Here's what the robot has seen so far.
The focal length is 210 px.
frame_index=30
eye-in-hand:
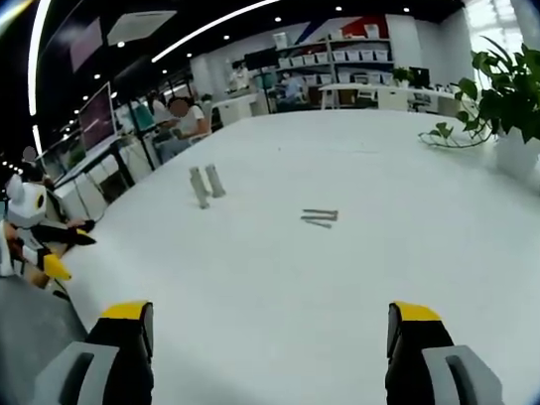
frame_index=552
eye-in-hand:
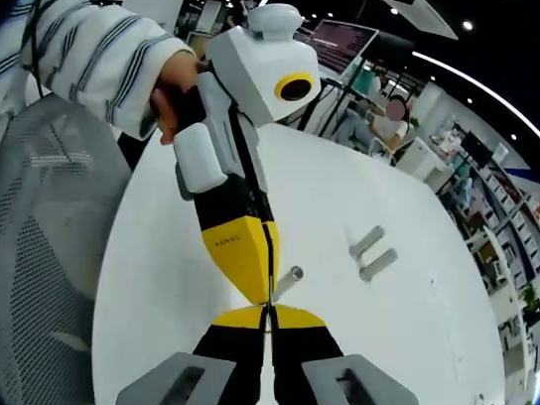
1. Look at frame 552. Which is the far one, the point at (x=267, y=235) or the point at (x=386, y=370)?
The point at (x=386, y=370).
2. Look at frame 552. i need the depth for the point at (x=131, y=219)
Roughly 21.3 centimetres.
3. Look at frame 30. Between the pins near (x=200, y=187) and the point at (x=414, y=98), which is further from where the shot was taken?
The point at (x=414, y=98).
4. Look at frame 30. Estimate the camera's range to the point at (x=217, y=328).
Roughly 17.8 centimetres.
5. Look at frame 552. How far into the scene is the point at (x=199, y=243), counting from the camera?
Roughly 23.1 centimetres.
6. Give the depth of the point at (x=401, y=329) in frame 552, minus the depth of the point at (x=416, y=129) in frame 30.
-33.0 centimetres.
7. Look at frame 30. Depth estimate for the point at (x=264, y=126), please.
Roughly 87.1 centimetres.
